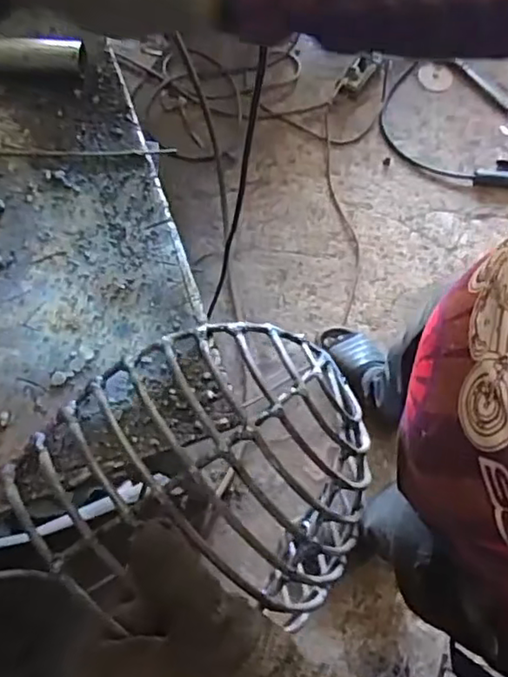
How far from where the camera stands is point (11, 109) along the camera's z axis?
1.415ft

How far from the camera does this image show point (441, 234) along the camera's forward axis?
1.398m

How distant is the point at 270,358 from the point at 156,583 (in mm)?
981

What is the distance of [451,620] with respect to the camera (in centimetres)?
48.8

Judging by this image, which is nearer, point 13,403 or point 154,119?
point 13,403

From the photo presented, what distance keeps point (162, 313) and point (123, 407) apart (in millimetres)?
62

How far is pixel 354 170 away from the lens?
1.448 meters

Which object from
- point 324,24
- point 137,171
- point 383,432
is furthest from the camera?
point 383,432

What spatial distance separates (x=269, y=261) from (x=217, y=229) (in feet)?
0.472

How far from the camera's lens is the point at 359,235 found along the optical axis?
1394 millimetres

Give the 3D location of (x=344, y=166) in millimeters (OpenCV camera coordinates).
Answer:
(218, -416, 1450)

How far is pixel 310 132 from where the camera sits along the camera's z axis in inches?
57.39

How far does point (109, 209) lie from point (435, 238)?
1.130m

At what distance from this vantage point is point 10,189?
0.407 meters

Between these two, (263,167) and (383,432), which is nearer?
(383,432)

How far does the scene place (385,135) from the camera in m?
1.450

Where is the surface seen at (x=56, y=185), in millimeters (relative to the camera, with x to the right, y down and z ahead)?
(-133, -104, 407)

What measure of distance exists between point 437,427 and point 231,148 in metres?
1.196

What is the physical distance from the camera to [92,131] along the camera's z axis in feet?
1.376

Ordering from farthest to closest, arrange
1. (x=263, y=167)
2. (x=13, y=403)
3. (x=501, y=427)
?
(x=263, y=167), (x=13, y=403), (x=501, y=427)

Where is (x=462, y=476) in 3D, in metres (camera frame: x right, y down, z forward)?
(0.100, 0.066, 0.296)

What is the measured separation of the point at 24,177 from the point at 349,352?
36.46 inches
